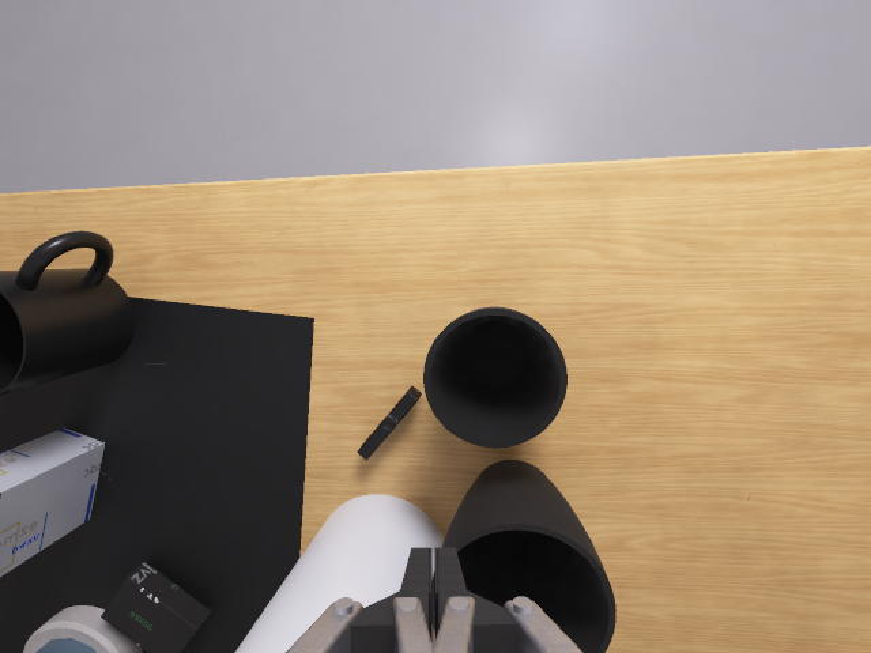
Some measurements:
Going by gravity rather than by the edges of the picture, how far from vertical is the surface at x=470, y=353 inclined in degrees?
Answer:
89
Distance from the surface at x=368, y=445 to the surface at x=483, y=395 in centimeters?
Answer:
8
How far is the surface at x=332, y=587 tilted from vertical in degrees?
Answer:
1
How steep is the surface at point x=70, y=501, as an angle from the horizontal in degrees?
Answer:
90
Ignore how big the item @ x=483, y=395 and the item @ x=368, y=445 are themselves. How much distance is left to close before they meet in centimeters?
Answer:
3
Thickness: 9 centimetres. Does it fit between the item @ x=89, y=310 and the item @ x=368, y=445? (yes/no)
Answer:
Yes.
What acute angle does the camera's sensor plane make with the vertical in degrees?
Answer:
79
